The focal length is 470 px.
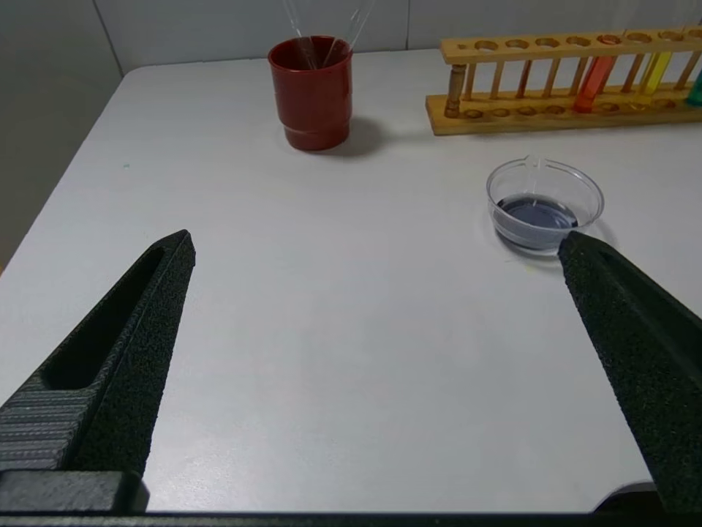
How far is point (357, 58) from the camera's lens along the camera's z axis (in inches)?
24.23

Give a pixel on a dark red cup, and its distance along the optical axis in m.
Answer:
(312, 92), 0.436 m

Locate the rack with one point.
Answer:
(613, 81)

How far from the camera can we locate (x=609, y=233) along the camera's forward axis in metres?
0.397

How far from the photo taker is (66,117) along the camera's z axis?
0.721 meters

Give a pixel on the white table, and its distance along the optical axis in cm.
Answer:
[343,352], 32.7 cm

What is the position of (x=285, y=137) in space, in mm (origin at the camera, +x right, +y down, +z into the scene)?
(-71, -136, 505)

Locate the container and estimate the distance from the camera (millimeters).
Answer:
[545,205], 414 millimeters

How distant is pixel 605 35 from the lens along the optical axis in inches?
17.97

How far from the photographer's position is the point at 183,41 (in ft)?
2.094

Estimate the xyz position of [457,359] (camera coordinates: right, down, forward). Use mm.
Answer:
(72, 64, 321)

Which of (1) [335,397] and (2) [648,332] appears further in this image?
(1) [335,397]

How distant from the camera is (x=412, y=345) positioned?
33.0cm

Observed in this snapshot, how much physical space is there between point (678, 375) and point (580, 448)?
0.233 m

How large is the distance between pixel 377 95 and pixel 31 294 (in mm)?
410

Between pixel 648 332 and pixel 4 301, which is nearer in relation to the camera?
pixel 648 332

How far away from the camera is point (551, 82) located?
1.653ft

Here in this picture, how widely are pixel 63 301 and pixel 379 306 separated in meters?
0.248

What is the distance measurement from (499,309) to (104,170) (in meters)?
0.404

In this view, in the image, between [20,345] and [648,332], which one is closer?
[648,332]

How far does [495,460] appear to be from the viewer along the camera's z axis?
276 mm
